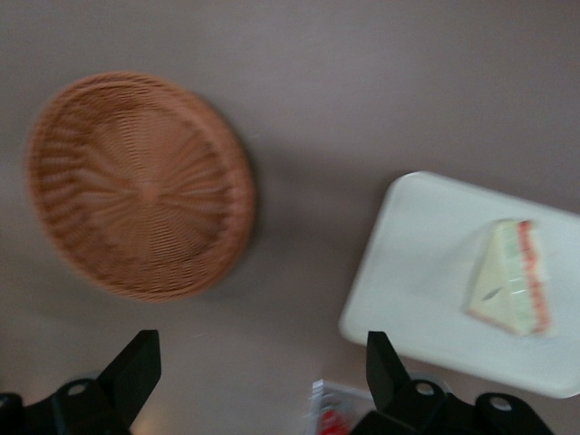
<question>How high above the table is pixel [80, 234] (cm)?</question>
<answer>Approx. 3.1 cm.</answer>
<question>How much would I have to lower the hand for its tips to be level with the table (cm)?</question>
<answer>Approx. 32.7 cm.</answer>
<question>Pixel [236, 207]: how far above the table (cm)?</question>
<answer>Approx. 5.2 cm.</answer>
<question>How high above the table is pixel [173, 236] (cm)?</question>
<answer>Approx. 1.7 cm.</answer>
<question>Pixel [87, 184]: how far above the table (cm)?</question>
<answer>Approx. 1.6 cm.</answer>
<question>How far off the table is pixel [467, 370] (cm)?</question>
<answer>Approx. 0.0 cm.</answer>
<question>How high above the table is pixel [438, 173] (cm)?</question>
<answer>Approx. 0.0 cm.</answer>
